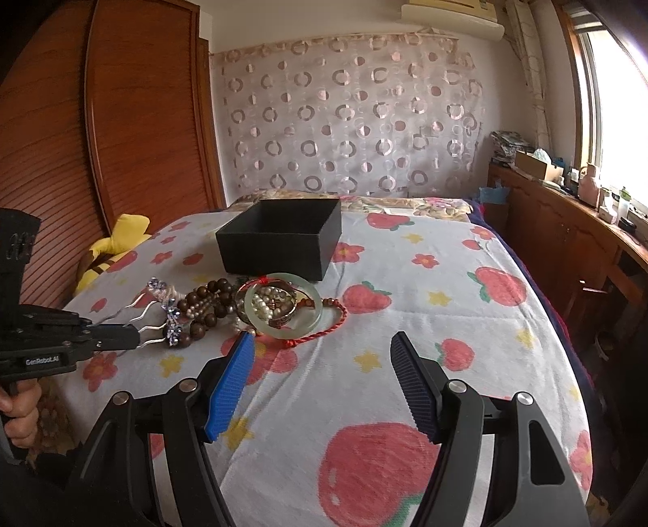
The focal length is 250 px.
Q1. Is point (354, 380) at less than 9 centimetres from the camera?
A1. nope

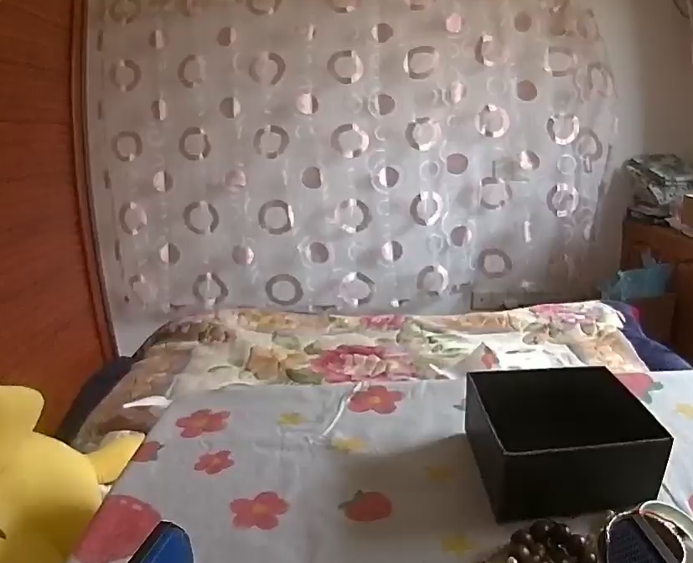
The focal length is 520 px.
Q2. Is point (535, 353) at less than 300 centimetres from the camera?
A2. yep

